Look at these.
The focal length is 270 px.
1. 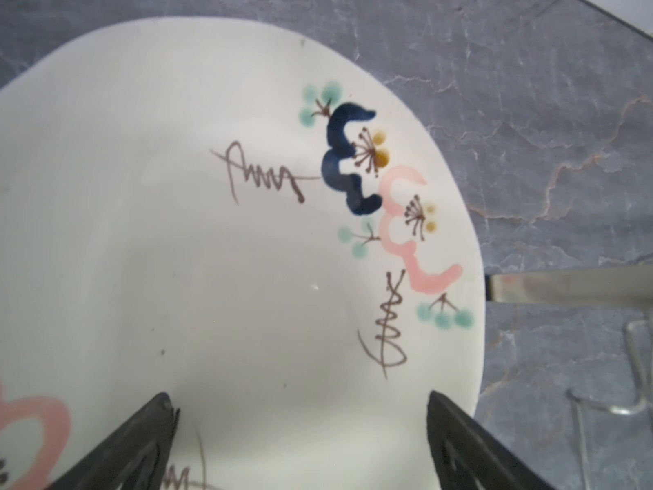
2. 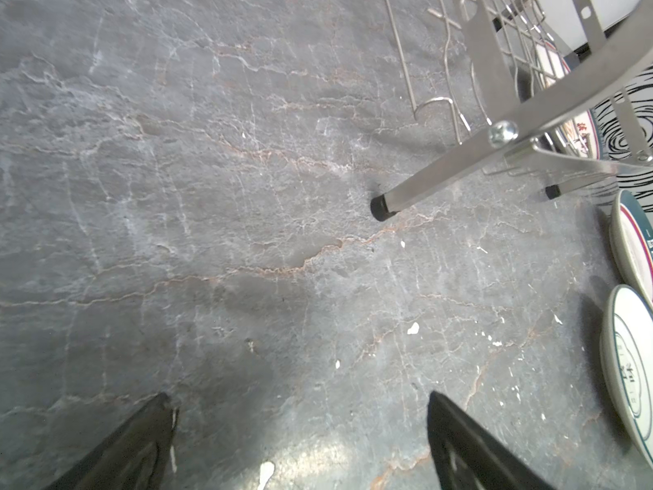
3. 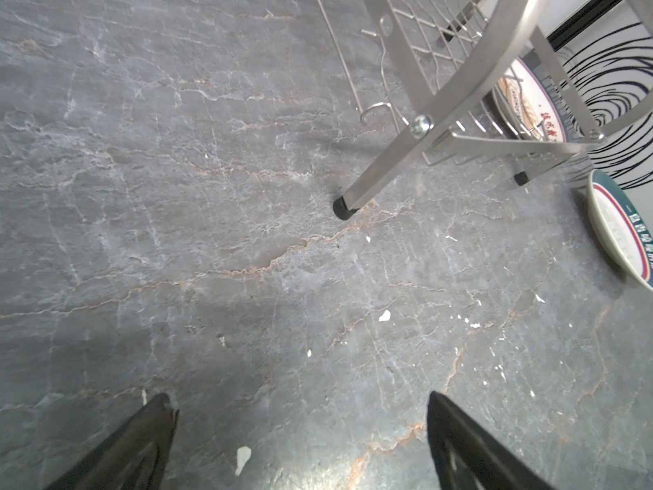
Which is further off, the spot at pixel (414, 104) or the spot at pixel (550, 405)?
the spot at pixel (550, 405)
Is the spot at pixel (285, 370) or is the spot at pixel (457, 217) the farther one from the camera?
the spot at pixel (457, 217)
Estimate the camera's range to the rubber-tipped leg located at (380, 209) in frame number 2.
19.1 cm
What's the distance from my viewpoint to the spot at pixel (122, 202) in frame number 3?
13.0 cm
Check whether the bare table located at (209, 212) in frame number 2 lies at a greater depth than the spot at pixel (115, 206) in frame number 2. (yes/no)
yes
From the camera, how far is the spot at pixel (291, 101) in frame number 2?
17.1 cm
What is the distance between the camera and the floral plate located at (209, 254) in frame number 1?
10.4 cm
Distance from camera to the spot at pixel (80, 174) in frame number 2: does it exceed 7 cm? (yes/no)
yes
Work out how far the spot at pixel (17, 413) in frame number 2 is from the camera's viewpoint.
7.8 cm
